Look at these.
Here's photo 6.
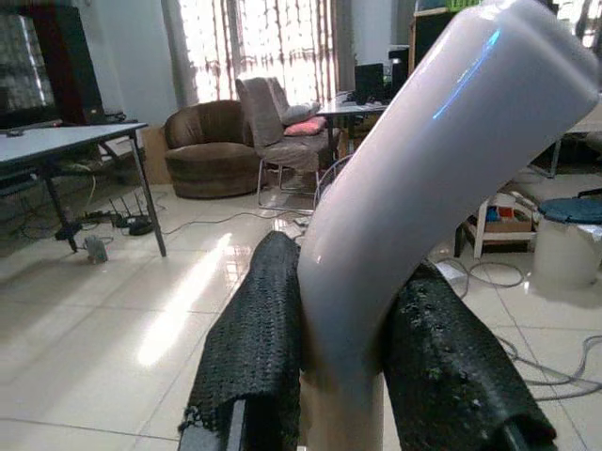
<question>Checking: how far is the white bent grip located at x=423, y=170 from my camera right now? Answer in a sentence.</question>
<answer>I'd say 6.5 cm.</answer>
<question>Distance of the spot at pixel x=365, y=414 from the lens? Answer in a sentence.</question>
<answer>That's 8.7 cm.</answer>
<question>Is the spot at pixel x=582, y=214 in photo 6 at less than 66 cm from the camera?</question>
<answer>nope</answer>
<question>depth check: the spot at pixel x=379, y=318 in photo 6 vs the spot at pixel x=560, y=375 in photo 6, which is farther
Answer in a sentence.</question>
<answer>The spot at pixel x=560, y=375 in photo 6 is farther.</answer>
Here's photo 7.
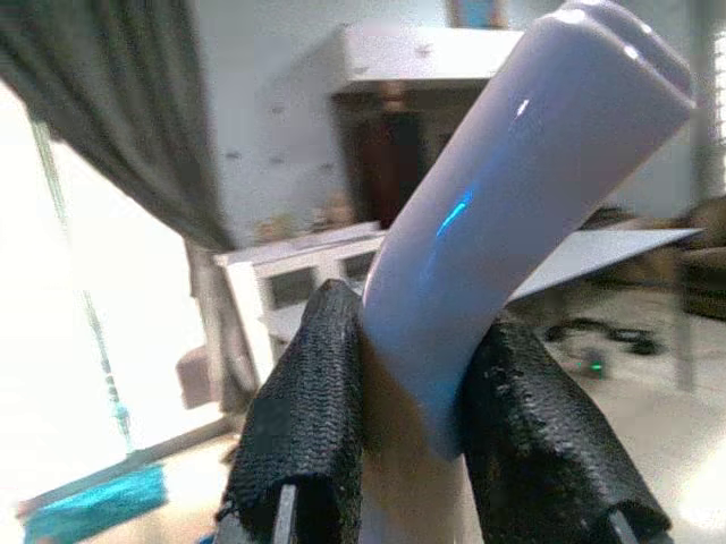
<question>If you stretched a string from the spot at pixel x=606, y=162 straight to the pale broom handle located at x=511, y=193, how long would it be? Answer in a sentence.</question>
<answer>It's about 1.3 cm.</answer>
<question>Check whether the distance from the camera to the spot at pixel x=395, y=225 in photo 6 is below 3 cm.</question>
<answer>nope</answer>
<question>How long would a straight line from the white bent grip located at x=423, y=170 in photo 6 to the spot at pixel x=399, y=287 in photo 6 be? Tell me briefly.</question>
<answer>About 2.2 cm apart.</answer>
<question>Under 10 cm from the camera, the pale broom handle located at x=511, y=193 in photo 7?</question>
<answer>yep</answer>
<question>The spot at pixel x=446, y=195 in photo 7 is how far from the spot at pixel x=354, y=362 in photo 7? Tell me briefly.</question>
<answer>2.9 cm</answer>
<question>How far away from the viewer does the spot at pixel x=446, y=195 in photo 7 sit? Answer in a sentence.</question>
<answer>It's 6.8 cm away.</answer>
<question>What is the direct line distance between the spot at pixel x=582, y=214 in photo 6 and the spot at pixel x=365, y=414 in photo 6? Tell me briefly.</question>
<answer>Best guess: 148.4 cm.</answer>
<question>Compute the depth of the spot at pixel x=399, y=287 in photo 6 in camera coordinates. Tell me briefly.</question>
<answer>About 7.1 cm.</answer>
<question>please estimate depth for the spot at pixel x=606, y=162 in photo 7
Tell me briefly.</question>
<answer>About 6.3 cm.</answer>
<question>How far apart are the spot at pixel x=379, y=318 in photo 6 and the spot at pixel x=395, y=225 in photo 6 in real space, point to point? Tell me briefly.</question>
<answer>Straight line: 1.9 cm.</answer>
